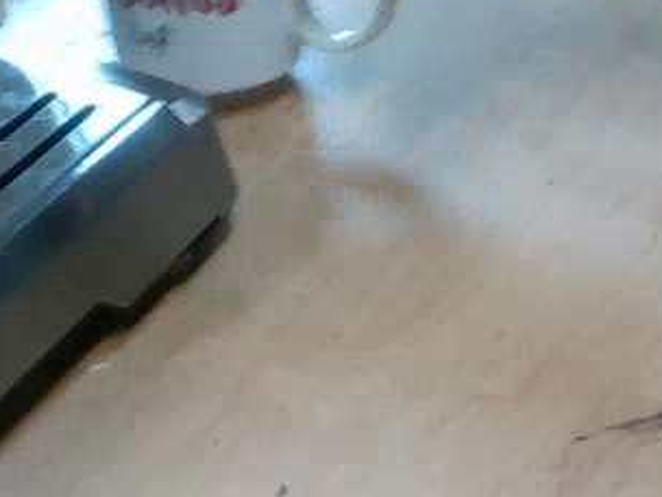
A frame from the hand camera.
Camera distance of the machine at pixel (120, 201)?
A) 29 inches B) 16 inches C) 53 inches D) 97 inches
B
In the actual world, the wooden table at pixel (480, 386) is how far from the machine at pixel (120, 201)?
A) 3 inches B) 8 inches C) 13 inches D) 5 inches
D
How far is the wooden table at pixel (480, 386) from me, looking through this camera?
A) 16 inches B) 4 inches C) 8 inches
A
What is the distance between the point at (423, 18) and the point at (286, 301), measured point to point?
A) 13 inches B) 8 inches
B
At what distance from the camera does the point at (582, 79) appear?
A) 22 inches B) 14 inches
A
Where along the depth axis is the point at (234, 391), counting from the camera?
A) 8 inches B) 4 inches C) 31 inches D) 16 inches
D
Work out how far the point at (7, 59) is from the camera's viewpoint.
A) 27 inches B) 18 inches
B
what is distance of the point at (33, 301) to the camera
A) 8 inches B) 15 inches
B
